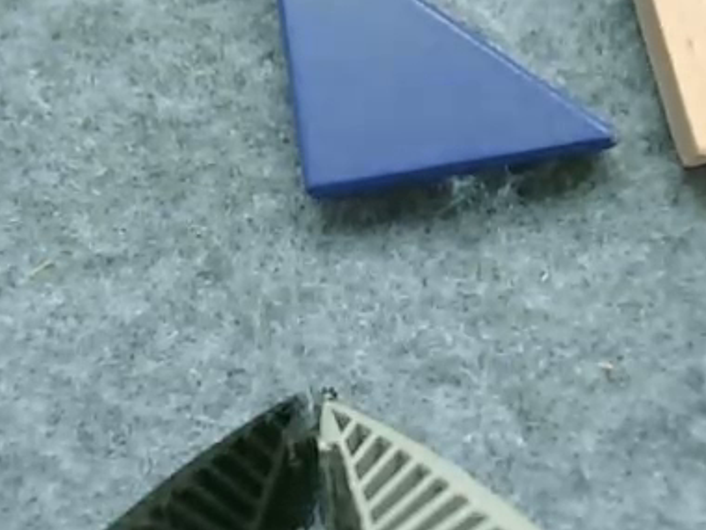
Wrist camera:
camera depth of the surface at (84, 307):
14.0 centimetres.
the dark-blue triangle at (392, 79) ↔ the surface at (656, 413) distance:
6.5 centimetres.
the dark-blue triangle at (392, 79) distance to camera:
12.8 centimetres.
